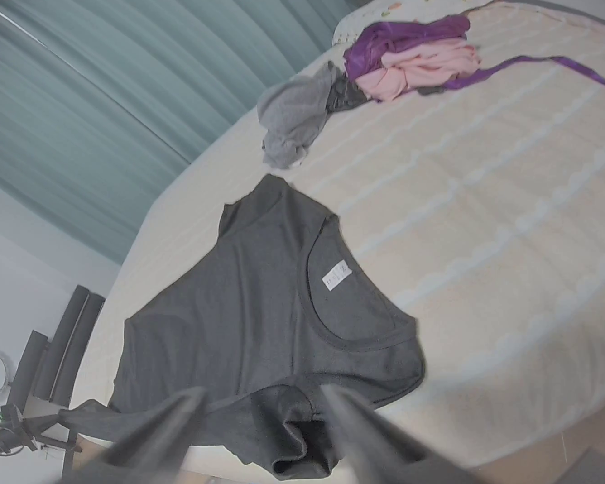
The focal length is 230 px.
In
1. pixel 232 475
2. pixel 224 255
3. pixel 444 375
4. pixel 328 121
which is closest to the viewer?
pixel 444 375

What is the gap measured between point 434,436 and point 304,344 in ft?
0.458

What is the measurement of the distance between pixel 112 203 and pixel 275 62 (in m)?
1.756

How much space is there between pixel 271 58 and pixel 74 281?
2.645 m

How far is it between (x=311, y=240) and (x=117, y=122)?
186.1 cm

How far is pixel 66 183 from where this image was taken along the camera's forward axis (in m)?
1.412

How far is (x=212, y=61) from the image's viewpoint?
121.4 cm

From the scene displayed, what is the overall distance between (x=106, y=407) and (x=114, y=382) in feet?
0.336

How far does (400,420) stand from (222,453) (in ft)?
0.623

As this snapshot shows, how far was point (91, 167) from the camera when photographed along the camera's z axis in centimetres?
141.2

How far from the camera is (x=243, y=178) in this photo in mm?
591

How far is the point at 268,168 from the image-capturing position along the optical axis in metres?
0.534

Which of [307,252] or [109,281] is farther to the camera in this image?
[109,281]

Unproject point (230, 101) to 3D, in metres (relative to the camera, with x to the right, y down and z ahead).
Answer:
(-0.440, -0.950, 1.405)

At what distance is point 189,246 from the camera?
552 millimetres

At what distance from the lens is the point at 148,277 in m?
0.620

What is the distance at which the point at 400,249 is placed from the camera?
23.3 centimetres

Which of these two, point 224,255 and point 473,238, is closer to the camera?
point 473,238

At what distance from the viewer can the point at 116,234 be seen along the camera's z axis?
1884mm

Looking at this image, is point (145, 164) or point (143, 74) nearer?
point (143, 74)

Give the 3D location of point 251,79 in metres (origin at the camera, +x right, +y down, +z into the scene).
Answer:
(-0.285, -1.056, 1.340)

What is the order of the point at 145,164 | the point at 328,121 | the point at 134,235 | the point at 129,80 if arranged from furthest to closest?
the point at 134,235
the point at 145,164
the point at 129,80
the point at 328,121

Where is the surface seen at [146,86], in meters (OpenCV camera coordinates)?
(-0.969, -1.078, 1.199)
